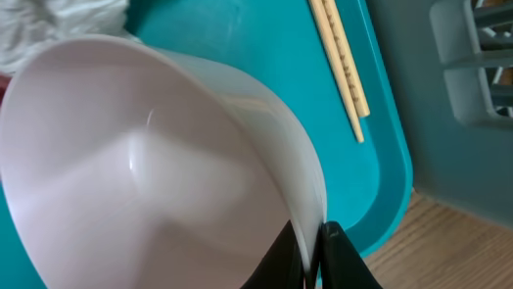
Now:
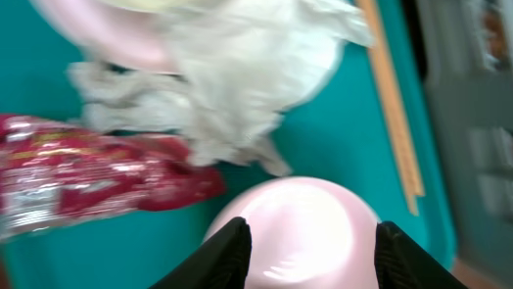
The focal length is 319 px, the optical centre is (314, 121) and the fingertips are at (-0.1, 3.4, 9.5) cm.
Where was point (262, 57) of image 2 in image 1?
out of view
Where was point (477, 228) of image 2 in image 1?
[440, 145]
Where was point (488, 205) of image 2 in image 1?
[456, 109]
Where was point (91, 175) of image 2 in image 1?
out of view
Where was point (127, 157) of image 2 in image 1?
out of view
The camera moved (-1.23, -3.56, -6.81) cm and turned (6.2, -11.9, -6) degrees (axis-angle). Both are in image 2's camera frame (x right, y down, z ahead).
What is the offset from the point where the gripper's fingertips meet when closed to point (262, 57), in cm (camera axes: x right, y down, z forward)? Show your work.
Match in image 1: out of view, so can't triangulate
Estimated depth ≈ 20.0 cm
Right of the camera = (x - centre x) × depth / focal length = (262 - 314) × 20.0 / 319 = -3.3 cm
Down from the camera = (y - centre y) × depth / focal length = (57 - 121) × 20.0 / 319 = -4.0 cm
Offset = (right, down, depth) - fingertips = (-3.3, -4.0, 20.0) - (-0.1, 3.4, 9.5) = (-3.2, -7.4, 10.5) cm
Would the fingertips close on that exact spot? no
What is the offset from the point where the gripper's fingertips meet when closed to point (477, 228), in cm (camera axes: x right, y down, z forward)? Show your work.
Match in image 1: (440, 145)
Lens distortion: small
Corrected for the turn = (440, 145) rotated by (-6.2, 11.9, 6) degrees = (522, 204)
Shift in x = 522 - 477 = 45 px
Pixels from centre = 522 - 314 = 208 px
Depth = (focal length × move right - pixels from centre × move ahead) / shift = (319 × (-1.23) - 208 × (-6.81)) / 45 = (-392.37 - (-1416.48)) / 45 = 1024.11 / 45 = 22.8 cm
Right of the camera ≈ 11.7 cm
Down from the camera ≈ 7.8 cm
Offset = (right, down, depth) - fingertips = (11.7, 7.8, 22.8) - (-0.1, 3.4, 9.5) = (11.8, 4.4, 13.3) cm
Would the fingertips close on that exact spot? no
